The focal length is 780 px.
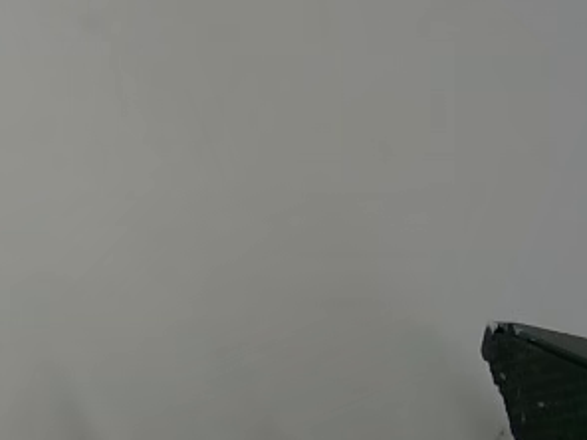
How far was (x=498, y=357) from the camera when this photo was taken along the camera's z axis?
102mm

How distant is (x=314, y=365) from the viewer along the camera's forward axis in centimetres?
13.4

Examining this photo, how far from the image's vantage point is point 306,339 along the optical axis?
0.137 m

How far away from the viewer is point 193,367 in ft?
0.439

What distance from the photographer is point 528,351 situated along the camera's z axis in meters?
0.095

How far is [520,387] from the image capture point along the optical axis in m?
0.098

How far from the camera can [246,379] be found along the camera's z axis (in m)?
0.133

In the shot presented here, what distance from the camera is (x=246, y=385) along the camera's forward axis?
0.133 metres

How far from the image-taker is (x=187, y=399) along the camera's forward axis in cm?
13.1
